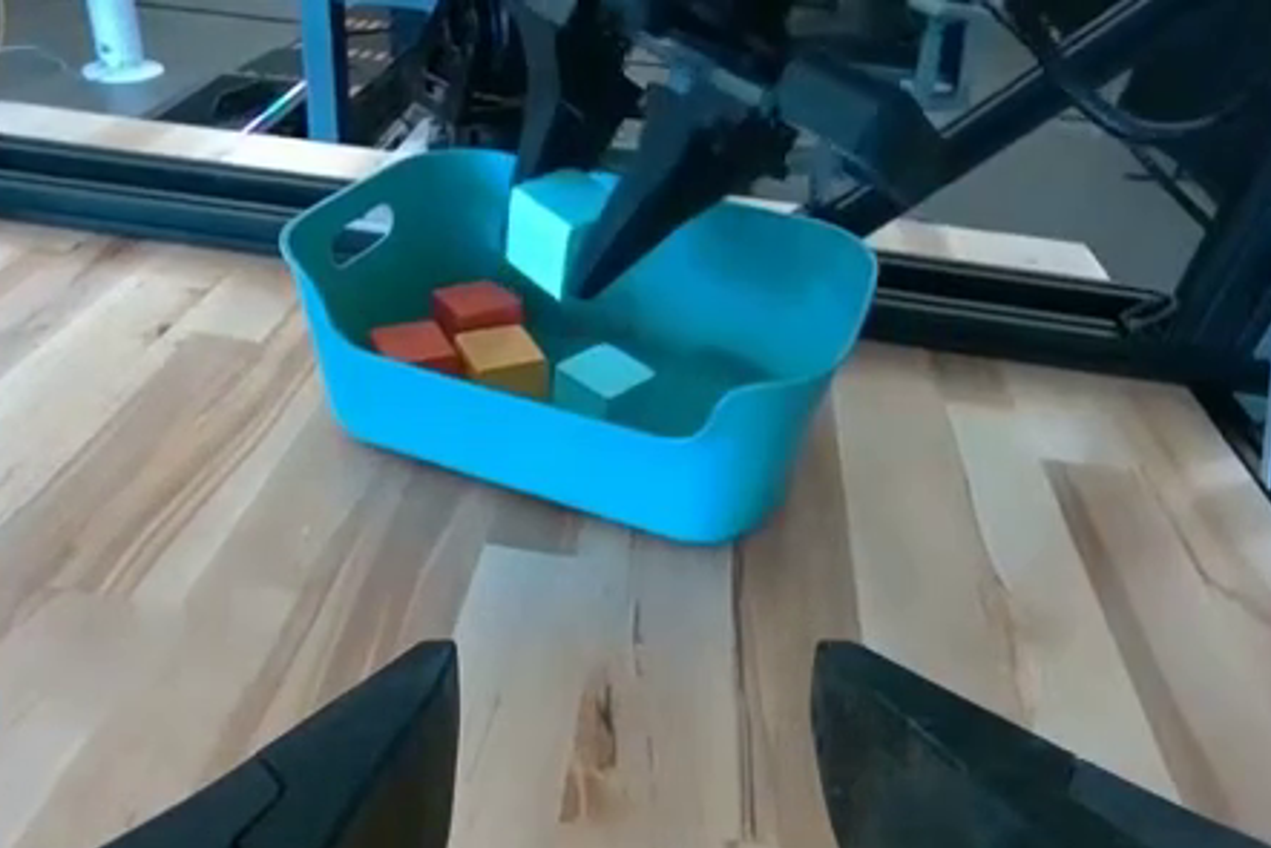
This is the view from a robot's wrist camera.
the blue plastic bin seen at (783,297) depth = 0.397m
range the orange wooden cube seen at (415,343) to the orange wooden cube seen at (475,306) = 0.040m
